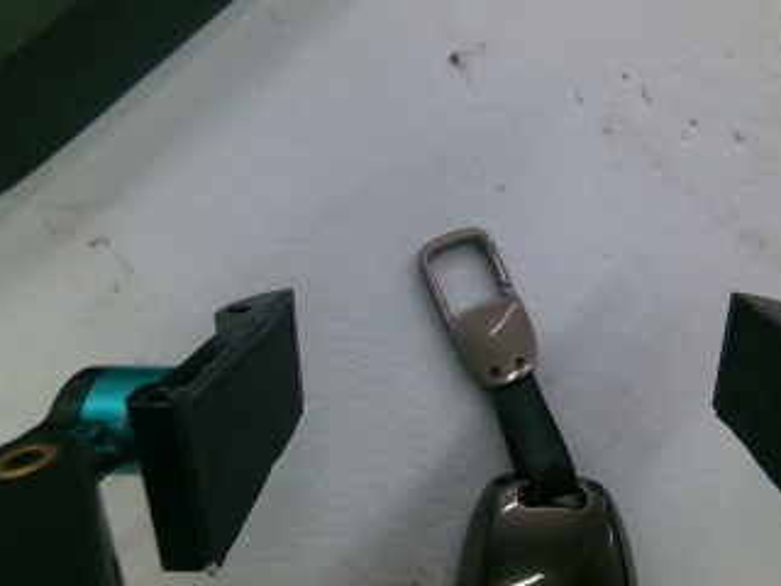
Which vertical direction in the frame gets the dark glossy key fob over to the metal clasp?
up
Is the metal clasp less broad than 1.6 inches?
yes
Which side of the image should the dark glossy key fob move toward to become horizontally centred?
left
